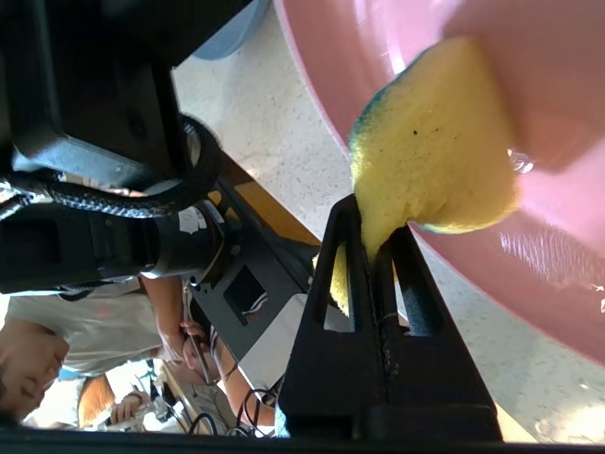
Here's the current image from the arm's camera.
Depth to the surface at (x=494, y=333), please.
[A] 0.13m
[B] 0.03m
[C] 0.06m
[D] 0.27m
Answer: [D]
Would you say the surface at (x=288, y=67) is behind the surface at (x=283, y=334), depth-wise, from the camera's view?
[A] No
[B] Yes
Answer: [A]
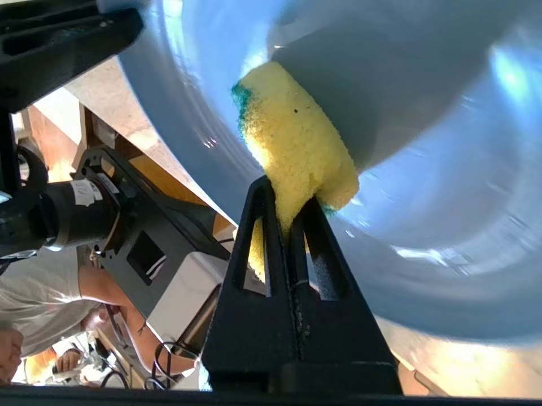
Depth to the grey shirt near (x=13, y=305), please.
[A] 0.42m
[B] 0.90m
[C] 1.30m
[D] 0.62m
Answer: [B]
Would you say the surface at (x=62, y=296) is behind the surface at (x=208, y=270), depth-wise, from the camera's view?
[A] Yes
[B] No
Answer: [A]
